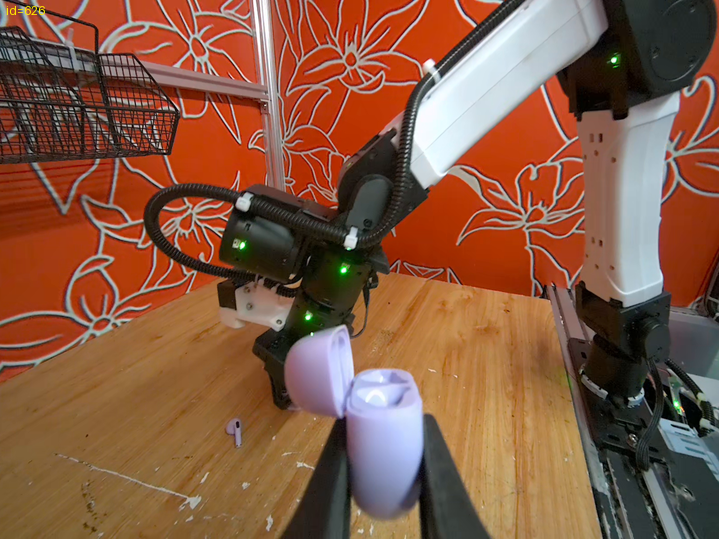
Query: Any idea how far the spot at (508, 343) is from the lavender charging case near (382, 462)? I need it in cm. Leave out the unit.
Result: 48.3
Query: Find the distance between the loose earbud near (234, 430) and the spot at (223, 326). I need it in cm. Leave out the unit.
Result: 23.7
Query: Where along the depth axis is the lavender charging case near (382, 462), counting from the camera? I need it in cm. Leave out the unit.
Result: 7.1
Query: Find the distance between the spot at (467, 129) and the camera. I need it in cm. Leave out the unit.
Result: 23.2
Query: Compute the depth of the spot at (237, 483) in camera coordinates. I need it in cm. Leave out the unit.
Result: 31.0
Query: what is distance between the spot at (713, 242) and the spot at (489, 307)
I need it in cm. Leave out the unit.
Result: 43.1
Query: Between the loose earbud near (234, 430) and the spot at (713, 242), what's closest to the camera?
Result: loose earbud near (234, 430)
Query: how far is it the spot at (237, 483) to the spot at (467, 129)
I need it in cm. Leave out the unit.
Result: 36.9
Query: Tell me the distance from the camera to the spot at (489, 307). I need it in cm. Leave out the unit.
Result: 58.0
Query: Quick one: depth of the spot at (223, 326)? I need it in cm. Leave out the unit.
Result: 55.4
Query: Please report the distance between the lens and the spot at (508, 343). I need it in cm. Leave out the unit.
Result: 48.4
